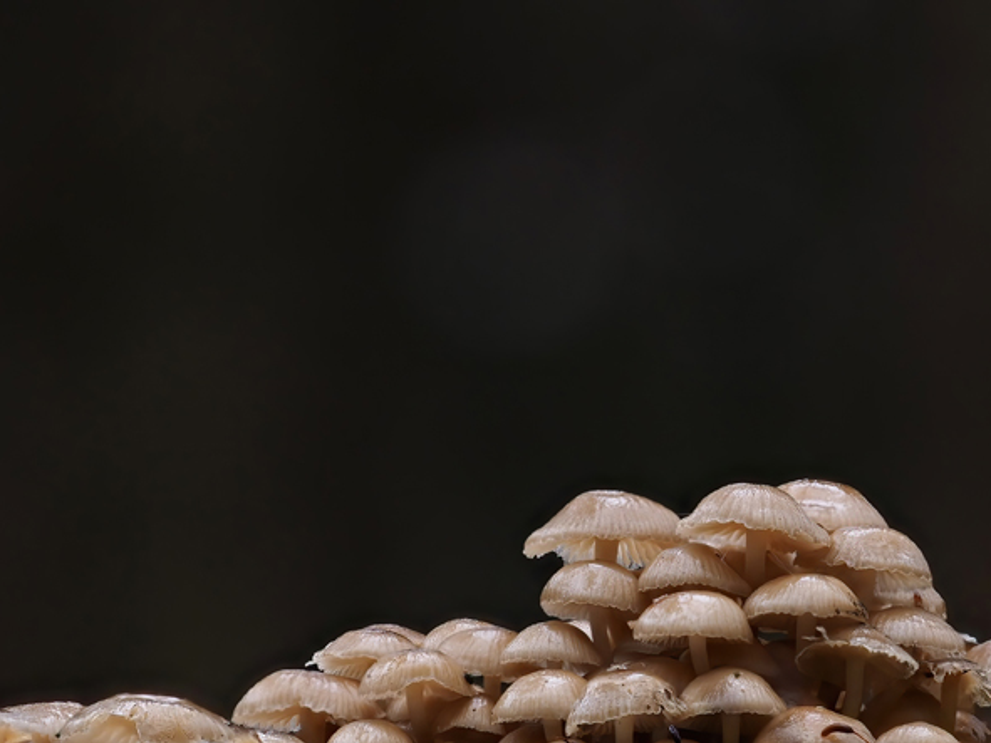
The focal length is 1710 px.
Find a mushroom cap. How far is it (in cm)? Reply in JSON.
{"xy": [146, 727], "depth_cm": 21.3}
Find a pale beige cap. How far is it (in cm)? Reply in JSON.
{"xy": [606, 525], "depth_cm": 23.4}
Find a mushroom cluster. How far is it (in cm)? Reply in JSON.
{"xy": [505, 720], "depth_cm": 22.6}
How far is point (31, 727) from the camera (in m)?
0.221
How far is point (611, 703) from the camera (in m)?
0.215
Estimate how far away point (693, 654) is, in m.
0.228
